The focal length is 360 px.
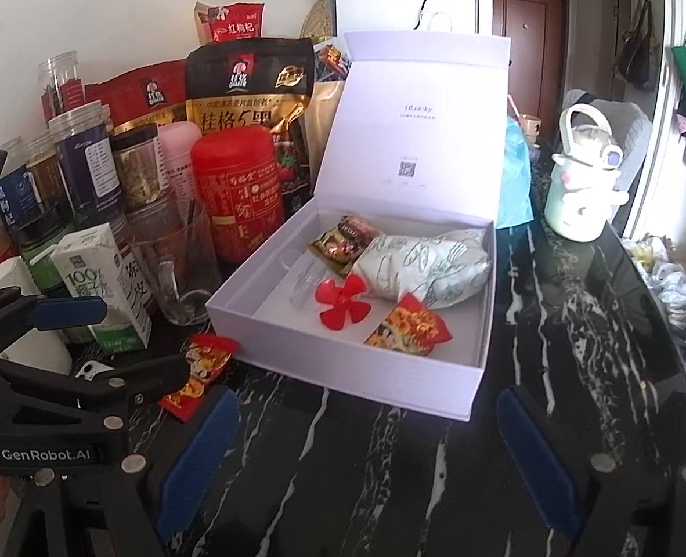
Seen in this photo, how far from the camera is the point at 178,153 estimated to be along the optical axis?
0.39 metres

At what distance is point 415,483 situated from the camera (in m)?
0.21

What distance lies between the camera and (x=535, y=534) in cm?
16.1

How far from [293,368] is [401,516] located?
5.65 inches

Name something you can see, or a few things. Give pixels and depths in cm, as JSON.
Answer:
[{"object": "red propeller", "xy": [342, 302], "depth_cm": 32.1}, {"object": "brown packet", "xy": [342, 241], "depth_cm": 37.2}, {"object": "red snack packet", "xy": [411, 331], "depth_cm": 27.3}, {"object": "open white box", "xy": [371, 380], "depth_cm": 25.4}, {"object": "pale bottle", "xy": [585, 183], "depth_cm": 37.7}]

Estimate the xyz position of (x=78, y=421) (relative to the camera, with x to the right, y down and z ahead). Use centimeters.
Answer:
(-9.2, 4.8, 9.0)

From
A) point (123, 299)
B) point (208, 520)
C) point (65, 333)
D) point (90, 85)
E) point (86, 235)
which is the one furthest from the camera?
point (90, 85)

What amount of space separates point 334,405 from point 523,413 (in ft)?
0.64

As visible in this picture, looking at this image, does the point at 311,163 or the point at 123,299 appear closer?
the point at 123,299

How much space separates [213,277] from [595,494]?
13.79 inches

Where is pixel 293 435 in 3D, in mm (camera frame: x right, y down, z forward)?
(-38, 115, 244)

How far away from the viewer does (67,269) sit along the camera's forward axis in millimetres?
248

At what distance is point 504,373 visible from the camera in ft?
0.90

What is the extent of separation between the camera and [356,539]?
17.8 centimetres

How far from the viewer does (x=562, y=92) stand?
292.4 cm

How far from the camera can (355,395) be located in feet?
0.89

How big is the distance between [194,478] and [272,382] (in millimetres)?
212

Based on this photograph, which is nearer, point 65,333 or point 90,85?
point 65,333
